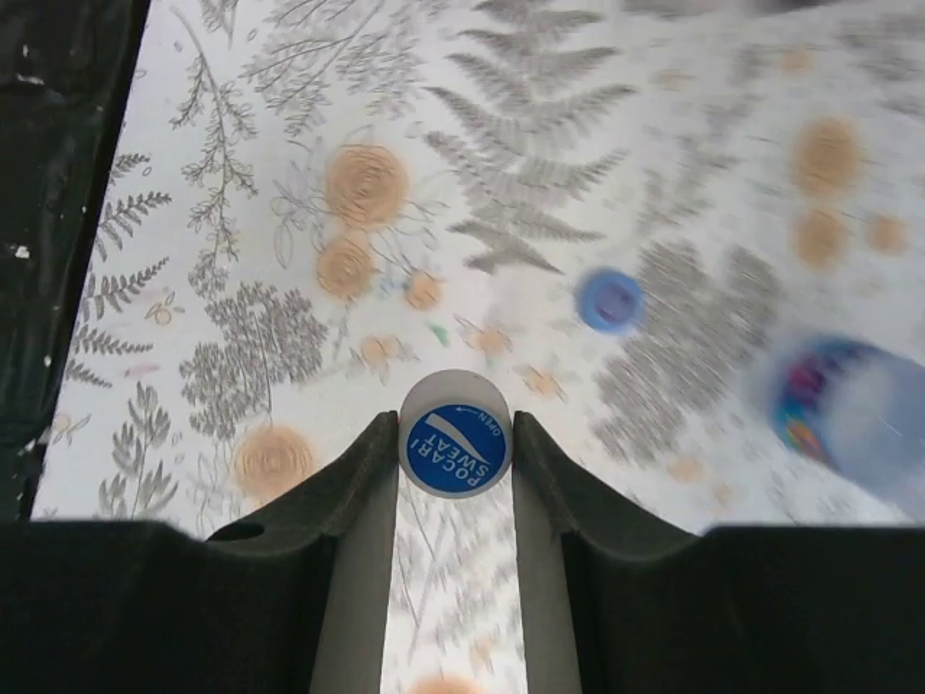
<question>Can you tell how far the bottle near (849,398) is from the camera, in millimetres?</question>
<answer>238 mm.</answer>
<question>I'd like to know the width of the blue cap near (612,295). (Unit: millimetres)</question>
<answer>31 mm.</answer>
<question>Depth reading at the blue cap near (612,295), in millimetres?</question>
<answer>286 mm.</answer>
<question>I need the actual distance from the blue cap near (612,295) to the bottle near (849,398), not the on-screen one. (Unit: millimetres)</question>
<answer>111 mm.</answer>
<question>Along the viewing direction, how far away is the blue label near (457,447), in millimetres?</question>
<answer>136 mm.</answer>
